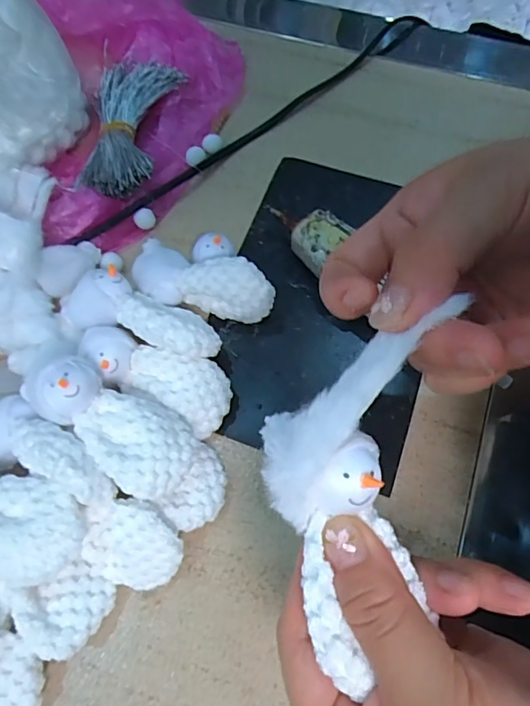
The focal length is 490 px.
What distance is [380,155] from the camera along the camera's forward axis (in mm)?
340

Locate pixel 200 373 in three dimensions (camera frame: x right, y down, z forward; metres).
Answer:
(-0.034, 0.011, 0.255)

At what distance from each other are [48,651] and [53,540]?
4.7cm

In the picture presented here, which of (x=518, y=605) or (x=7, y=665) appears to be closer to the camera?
(x=518, y=605)

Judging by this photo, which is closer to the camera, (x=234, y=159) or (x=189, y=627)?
(x=189, y=627)

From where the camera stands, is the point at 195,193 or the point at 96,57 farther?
the point at 96,57

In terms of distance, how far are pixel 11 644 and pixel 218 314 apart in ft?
0.605

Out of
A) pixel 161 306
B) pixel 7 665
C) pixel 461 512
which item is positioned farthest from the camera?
pixel 161 306

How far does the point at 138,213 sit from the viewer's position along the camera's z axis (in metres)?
0.312

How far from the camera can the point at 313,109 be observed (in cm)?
35.4

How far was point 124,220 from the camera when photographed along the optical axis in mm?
311

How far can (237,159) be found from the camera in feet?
1.123

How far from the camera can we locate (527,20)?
0.619 m

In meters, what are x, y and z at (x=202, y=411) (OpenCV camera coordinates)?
(-0.032, 0.030, 0.253)

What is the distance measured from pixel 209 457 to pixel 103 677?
0.108 m

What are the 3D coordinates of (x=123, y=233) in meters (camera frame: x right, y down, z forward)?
(-0.091, -0.077, 0.315)

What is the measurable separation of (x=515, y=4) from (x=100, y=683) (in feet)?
2.619

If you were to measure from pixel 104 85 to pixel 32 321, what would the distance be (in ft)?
0.599

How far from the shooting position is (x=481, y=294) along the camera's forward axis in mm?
181

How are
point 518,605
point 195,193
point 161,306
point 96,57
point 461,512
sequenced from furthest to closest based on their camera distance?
point 96,57 → point 195,193 → point 161,306 → point 461,512 → point 518,605

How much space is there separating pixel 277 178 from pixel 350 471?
0.242 m

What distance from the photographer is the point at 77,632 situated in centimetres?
21.3

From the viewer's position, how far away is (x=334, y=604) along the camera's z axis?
0.471ft
